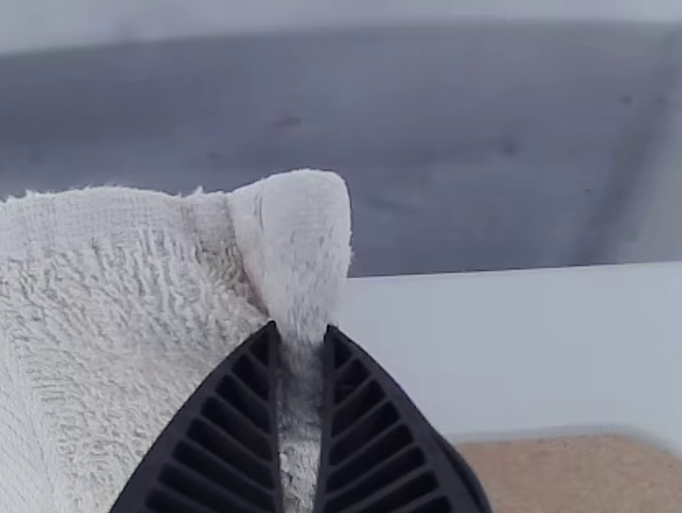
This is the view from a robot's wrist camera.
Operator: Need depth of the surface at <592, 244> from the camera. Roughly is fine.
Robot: ~86 cm
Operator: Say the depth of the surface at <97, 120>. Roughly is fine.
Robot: ~67 cm
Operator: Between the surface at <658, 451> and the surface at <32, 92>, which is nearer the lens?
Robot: The surface at <658, 451>
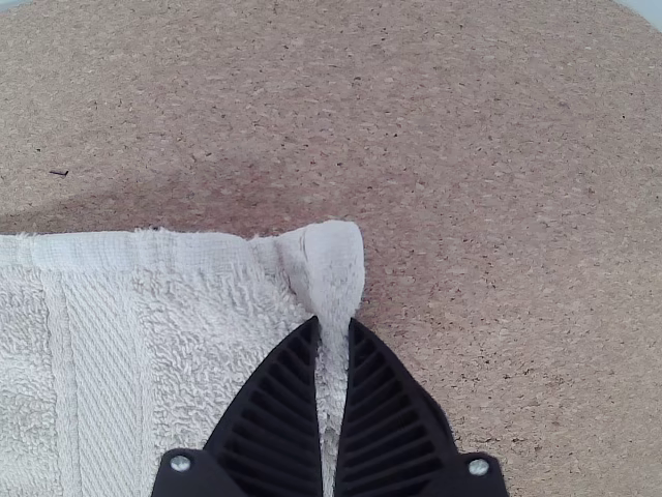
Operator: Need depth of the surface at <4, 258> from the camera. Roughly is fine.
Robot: ~12 cm
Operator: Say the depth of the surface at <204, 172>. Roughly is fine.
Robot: ~13 cm
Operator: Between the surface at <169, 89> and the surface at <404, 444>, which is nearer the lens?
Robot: The surface at <404, 444>
